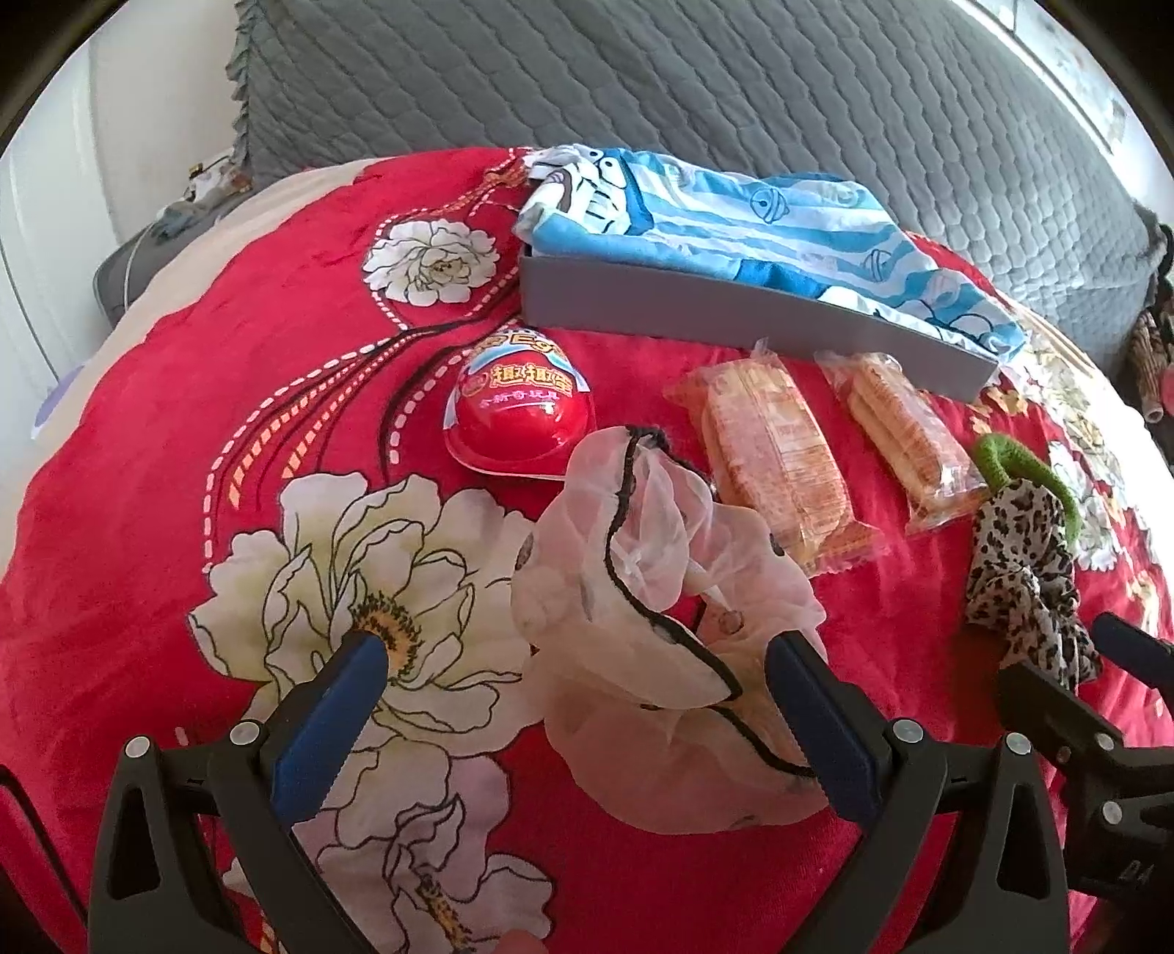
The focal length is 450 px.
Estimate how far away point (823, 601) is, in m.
0.130
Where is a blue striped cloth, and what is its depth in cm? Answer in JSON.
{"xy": [813, 236], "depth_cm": 31.1}
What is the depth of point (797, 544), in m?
0.130
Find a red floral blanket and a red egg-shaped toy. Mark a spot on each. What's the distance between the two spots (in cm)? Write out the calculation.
Red floral blanket: pixel (254, 492), depth ≈ 12.8 cm
Red egg-shaped toy: pixel (519, 409), depth ≈ 13.8 cm
Gap across the image ≈ 9.7 cm
Depth gap = 13.8 − 12.8 = 1.0 cm
Total distance = √(gap across the image² + depth gap²) = √(9.7² + 1.0²) = 9.8 cm
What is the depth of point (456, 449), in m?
0.148
